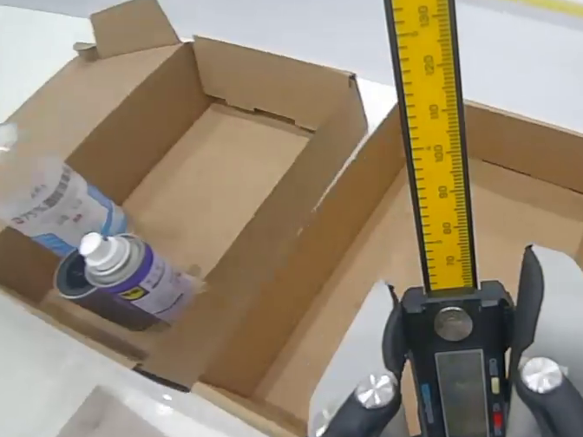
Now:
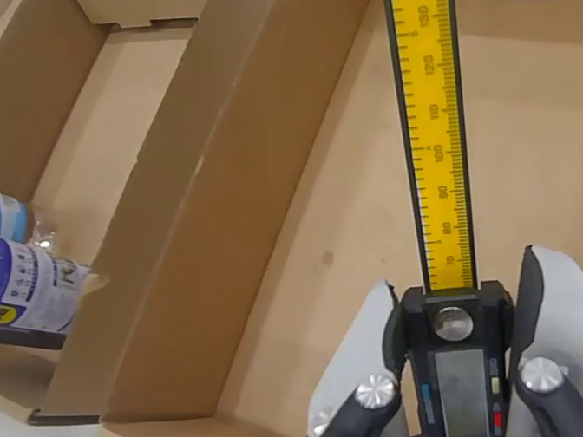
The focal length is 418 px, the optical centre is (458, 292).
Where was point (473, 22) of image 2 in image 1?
[481, 179]
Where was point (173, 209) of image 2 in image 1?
[260, 250]
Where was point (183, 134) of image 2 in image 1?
[281, 204]
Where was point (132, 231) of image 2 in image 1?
[234, 259]
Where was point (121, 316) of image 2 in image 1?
[207, 314]
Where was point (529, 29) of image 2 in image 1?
[515, 192]
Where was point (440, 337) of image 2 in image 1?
moved
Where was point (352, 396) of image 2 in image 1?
on the gripper
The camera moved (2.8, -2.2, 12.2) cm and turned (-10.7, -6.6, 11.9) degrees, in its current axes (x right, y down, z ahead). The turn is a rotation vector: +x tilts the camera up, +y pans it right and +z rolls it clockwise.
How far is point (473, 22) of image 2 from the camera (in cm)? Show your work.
In image 1: (481, 179)
Lens distortion: too large to triangulate
Depth ~ 26.4 cm
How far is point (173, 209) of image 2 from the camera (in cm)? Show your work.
In image 1: (260, 250)
Lens distortion: too large to triangulate
Depth ~ 23.9 cm
